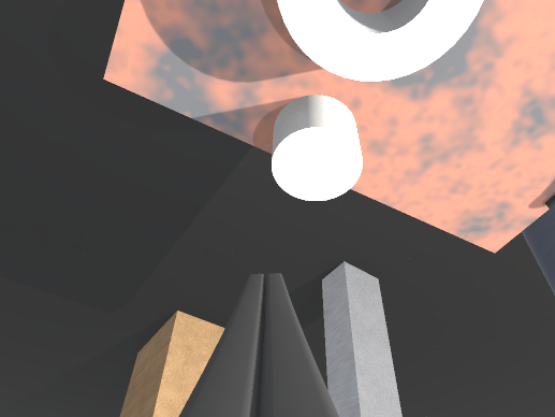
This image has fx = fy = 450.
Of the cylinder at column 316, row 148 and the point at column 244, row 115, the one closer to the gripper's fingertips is the cylinder at column 316, row 148.
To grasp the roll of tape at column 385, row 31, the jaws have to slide right.
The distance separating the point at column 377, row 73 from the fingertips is 8.1 centimetres.
